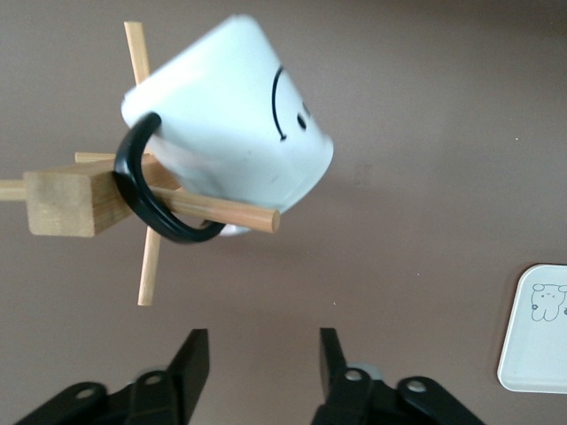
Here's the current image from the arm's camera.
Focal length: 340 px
Operator: Not the pixel distance, the real one: how far is the spot at pixel column 27, row 277 from the spot at pixel column 23, row 290? No need to be exact. Tell me briefly.
Robot: I'd say 2 cm.
Operator: what is distance of the spot at pixel column 127, row 405 to the camera
No need to be exact. Tell me briefly.
Robot: Looks like 11 cm.
Operator: Compare the depth of the spot at pixel column 23, row 290 and the spot at pixel column 187, row 124. Which is farther? Tell me briefly.
Robot: The spot at pixel column 23, row 290 is further away.
